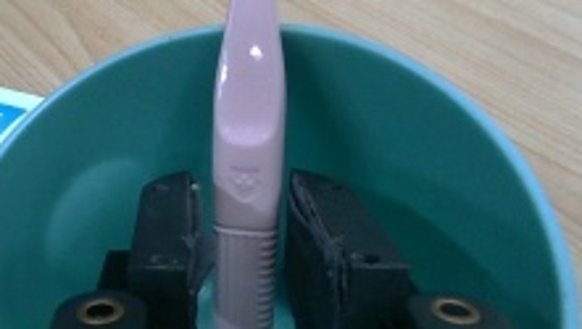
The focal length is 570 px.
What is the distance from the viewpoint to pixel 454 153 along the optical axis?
0.333ft

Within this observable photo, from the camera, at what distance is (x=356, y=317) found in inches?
2.99

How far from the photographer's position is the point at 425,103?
0.325 ft

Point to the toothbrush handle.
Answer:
(248, 69)

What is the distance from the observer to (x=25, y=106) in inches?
8.09

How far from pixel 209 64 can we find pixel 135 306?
0.039 meters

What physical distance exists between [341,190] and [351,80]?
0.072ft

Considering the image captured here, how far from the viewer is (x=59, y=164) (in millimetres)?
101

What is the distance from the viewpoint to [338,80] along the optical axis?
0.104 meters

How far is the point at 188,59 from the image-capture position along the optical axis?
8.9 cm

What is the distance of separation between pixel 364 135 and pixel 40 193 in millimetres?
59

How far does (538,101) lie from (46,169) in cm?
17.4

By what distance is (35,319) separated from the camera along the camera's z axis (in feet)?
0.278

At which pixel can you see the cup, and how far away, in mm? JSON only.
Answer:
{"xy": [449, 159], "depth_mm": 104}

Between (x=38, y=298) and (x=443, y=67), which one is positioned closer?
(x=38, y=298)

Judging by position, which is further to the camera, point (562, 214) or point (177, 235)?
point (562, 214)

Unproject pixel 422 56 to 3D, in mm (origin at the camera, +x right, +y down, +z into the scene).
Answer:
(48, -40, 226)

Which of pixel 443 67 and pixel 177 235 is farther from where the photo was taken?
pixel 443 67

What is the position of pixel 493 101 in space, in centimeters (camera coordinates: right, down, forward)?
(6.9, -2.2, 21.5)
